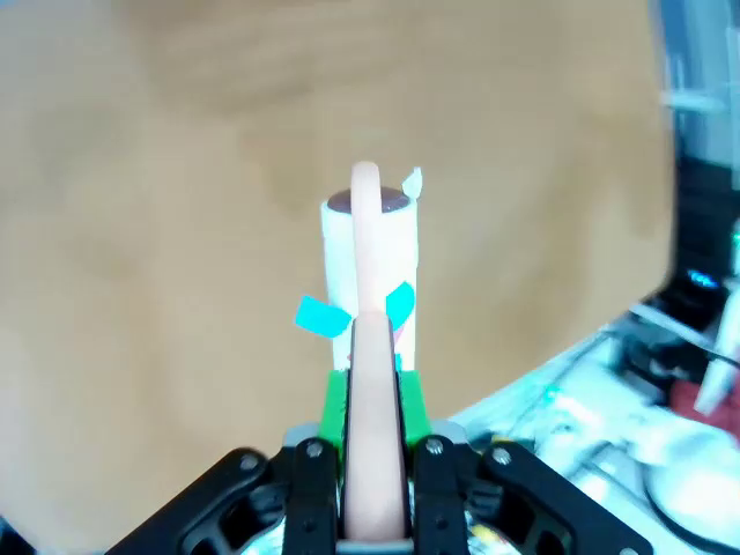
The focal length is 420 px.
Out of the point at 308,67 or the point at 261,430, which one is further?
the point at 261,430

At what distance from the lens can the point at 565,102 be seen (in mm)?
460

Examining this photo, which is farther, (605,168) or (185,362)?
(605,168)

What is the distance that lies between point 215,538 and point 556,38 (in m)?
0.569

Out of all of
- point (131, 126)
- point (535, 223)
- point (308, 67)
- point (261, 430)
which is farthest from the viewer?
point (535, 223)

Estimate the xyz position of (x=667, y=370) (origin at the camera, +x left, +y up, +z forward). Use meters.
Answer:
(-1.589, -0.462, 1.810)

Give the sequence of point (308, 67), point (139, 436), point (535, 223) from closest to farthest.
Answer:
point (308, 67) < point (139, 436) < point (535, 223)

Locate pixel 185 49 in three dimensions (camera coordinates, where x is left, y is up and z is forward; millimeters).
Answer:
(147, 188, 278)

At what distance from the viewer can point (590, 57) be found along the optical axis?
0.457 m

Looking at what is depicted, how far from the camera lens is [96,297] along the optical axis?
0.310 meters

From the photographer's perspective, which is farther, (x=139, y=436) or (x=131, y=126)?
(x=139, y=436)

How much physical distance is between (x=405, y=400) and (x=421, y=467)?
0.032 meters

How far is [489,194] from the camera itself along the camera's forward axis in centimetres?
44.9

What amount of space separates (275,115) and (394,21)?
14.7 centimetres

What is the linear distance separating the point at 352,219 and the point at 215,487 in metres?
0.104

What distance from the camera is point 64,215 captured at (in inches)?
10.91

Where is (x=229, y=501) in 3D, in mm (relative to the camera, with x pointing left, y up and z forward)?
(34, -52, 88)

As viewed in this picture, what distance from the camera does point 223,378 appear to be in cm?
38.7

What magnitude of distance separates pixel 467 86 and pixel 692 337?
180.0 cm

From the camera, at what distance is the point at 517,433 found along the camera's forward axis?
76.4 cm

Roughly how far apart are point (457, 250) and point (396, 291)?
0.284 metres

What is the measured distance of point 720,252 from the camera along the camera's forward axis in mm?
1223

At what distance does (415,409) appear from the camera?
121 millimetres
